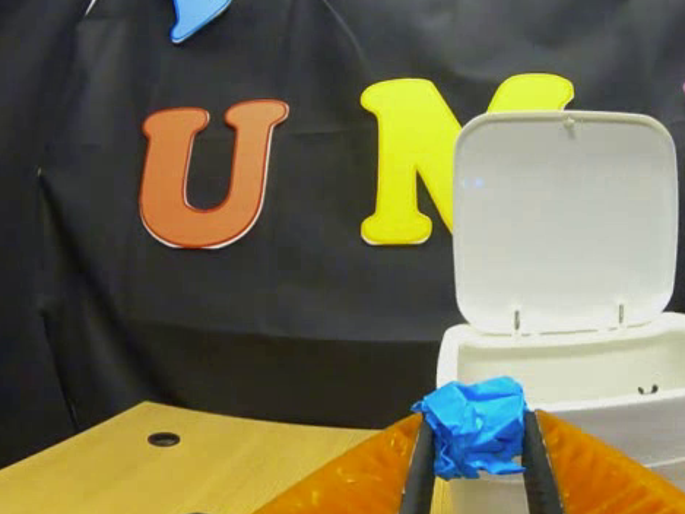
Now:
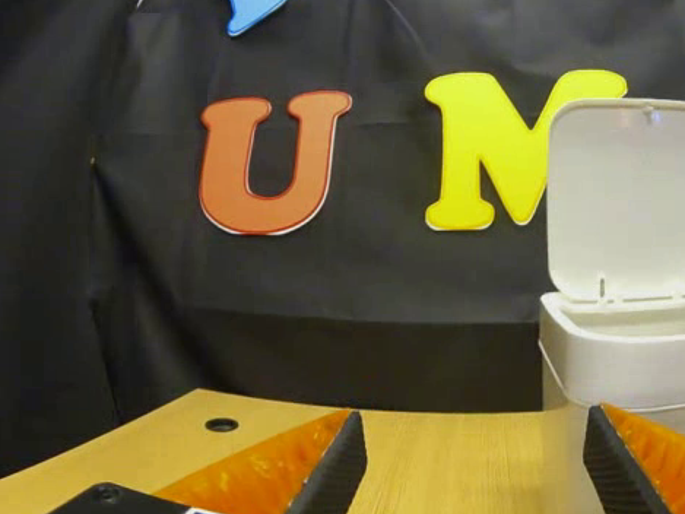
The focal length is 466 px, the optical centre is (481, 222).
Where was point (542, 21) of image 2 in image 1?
[487, 23]
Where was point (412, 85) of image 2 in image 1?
[350, 92]
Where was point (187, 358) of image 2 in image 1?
[134, 371]
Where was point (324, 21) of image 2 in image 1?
[266, 26]
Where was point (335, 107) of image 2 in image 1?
[271, 116]
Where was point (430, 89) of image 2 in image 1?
[366, 97]
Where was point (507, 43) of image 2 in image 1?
[449, 46]
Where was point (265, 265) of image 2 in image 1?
[203, 278]
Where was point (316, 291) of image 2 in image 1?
[252, 306]
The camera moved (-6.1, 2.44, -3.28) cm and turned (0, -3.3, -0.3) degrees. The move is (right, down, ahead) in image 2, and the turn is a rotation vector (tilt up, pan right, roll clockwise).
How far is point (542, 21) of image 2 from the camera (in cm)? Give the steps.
Match in image 1: (487, 23)
Lens distortion: too large to triangulate
Depth ≈ 84.5 cm
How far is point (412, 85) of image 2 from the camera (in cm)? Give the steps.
Match in image 1: (350, 92)
Lens distortion: too large to triangulate
Depth ≈ 83.2 cm
